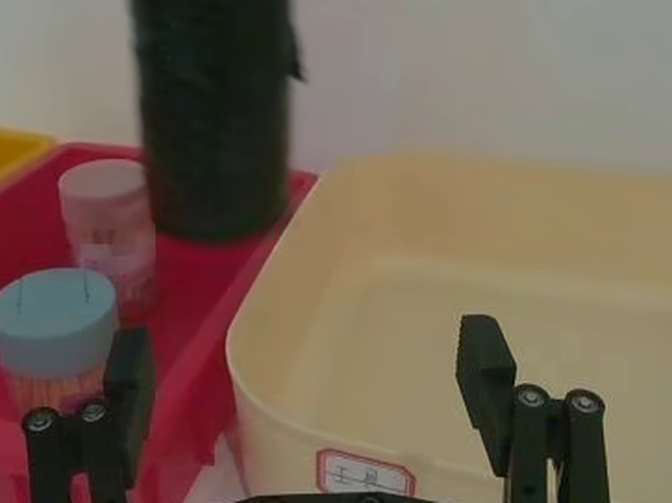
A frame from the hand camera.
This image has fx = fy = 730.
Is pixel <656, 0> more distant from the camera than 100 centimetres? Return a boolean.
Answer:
false
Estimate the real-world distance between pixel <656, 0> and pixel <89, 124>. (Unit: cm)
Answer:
41.8 centimetres
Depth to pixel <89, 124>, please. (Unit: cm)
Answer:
57.5 centimetres
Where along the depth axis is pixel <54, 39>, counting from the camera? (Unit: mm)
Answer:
542 millimetres
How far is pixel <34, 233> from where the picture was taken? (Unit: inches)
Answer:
17.1 inches
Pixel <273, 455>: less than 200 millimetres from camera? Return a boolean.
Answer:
false
